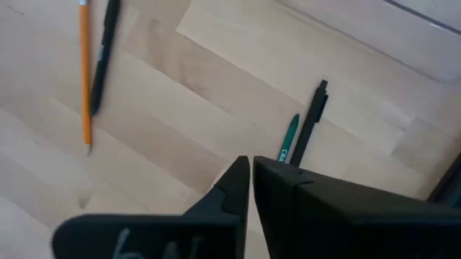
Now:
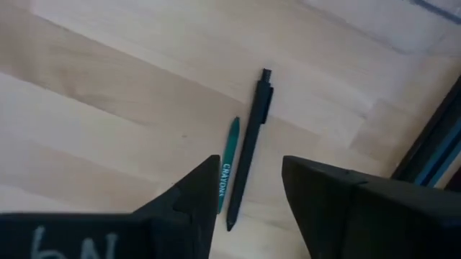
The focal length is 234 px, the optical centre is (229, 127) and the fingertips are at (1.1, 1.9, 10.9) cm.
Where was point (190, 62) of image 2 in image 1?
[268, 71]
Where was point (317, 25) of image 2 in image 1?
[365, 55]
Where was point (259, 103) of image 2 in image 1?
[315, 106]
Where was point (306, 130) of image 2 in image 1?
[352, 134]
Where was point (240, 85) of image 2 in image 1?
[302, 91]
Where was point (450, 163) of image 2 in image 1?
out of view
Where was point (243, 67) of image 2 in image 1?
[306, 78]
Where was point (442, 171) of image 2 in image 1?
out of view
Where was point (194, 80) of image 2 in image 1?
[269, 83]
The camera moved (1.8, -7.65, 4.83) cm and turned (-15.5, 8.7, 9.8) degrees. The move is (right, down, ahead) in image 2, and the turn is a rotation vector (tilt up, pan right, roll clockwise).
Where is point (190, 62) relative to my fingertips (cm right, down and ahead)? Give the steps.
Same point in image 1: (268, 71)
Lens distortion: small
With the camera's turn undone = (268, 71) rotated by (15.5, -8.7, -9.8) degrees = (218, -5)
Shift in y = -5 − 62 = -67 px
Pixels from centre = -5 − 127 = -132 px
Depth = (focal length × move down − pixels from centre × move ahead) ÷ shift = (234 × (-7.65) − (-132) × 4.83) ÷ (-67) = (-1790.1 − (-637.56)) ÷ (-67) = -1152.54 ÷ (-67) = 17.2 cm
Right of the camera = (x − centre x) × depth ÷ focal length = (190 − 229) × 17.2 ÷ 234 = -2.9 cm
Down from the camera = (y − centre y) × depth ÷ focal length = (62 − 127) × 17.2 ÷ 234 = -4.8 cm
From the fingertips = (right, down, depth) − fingertips = (-2.9, -4.8, 17.2) − (1.1, 1.9, 10.9) = (-4.0, -6.7, 6.3) cm
Between the fingers? no
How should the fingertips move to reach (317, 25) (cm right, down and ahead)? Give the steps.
Same point in image 1: (365, 55)
Lens distortion: small
With the camera's turn undone = (365, 55) rotated by (15.5, -8.7, -9.8) degrees = (316, -36)
Shift in y = -36 − 25 = -61 px
Pixels from centre = -36 − 127 = -163 px
Depth = (focal length × move down − pixels from centre × move ahead) ÷ shift = (234 × (-7.65) − (-163) × 4.83) ÷ (-61) = (-1790.1 − (-787.29)) ÷ (-61) = -1002.81 ÷ (-61) = 16.4 cm
Right of the camera = (x − centre x) × depth ÷ focal length = (317 − 229) × 16.4 ÷ 234 = 6.2 cm
Down from the camera = (y − centre y) × depth ÷ focal length = (25 − 127) × 16.4 ÷ 234 = -7.1 cm
From the fingertips = (right, down, depth) − fingertips = (6.2, -7.1, 16.4) − (1.1, 1.9, 10.9) = (5.1, -9.0, 5.5) cm
Between the fingers? no
